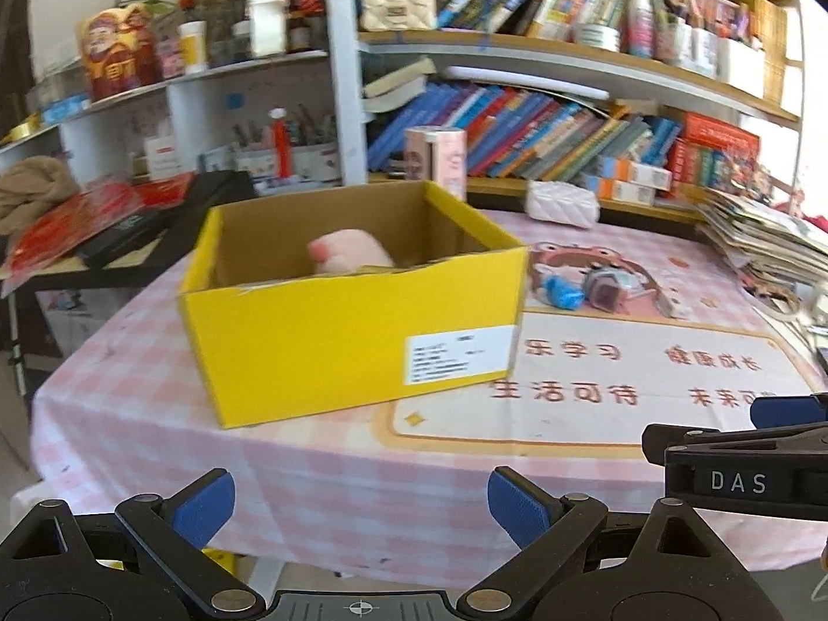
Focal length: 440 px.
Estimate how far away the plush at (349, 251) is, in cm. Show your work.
True size ≈ 7.2 cm
Edges: (311, 256), (383, 247)
Size in pixels = √((383 − 311)² + (256 − 247)²) = 73 px
Distance = focal length × true size ÷ size in pixels = 440 × 7.2 ÷ 73 = 43.4 cm
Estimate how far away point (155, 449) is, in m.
0.352
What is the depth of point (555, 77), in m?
0.697
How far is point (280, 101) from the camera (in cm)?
92.6
